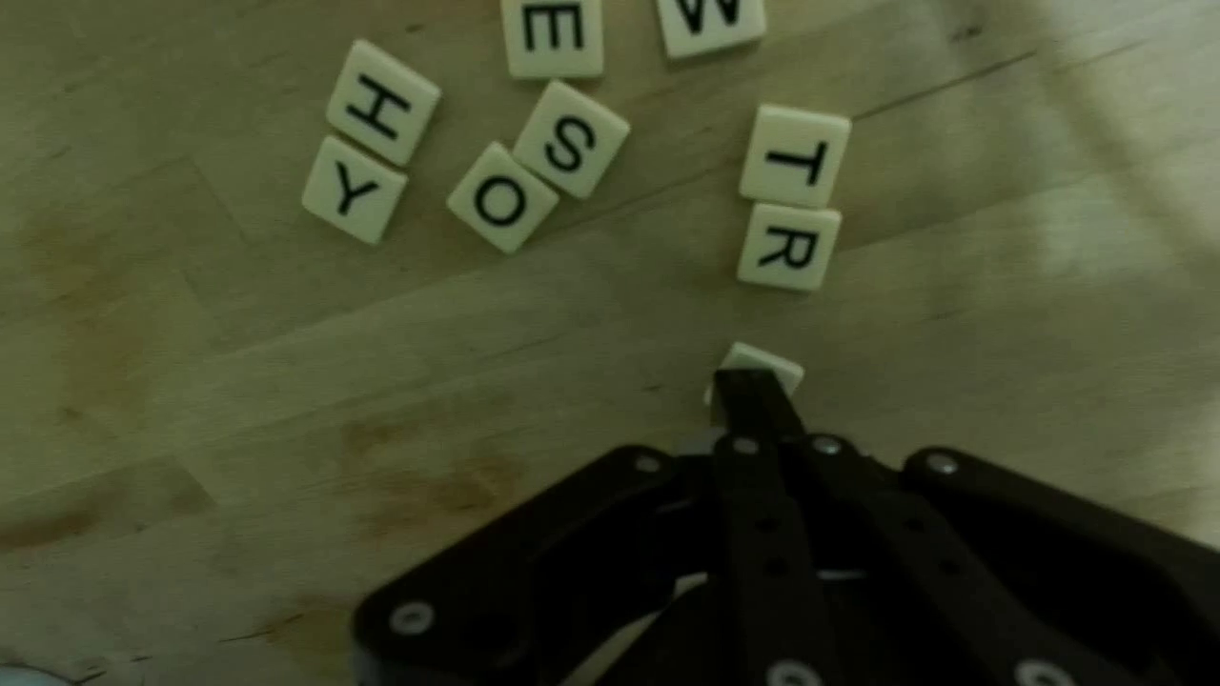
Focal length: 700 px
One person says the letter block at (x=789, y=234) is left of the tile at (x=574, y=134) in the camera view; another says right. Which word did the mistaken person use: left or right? left
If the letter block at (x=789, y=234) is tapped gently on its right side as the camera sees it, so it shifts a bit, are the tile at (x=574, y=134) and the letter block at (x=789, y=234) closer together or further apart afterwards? closer together
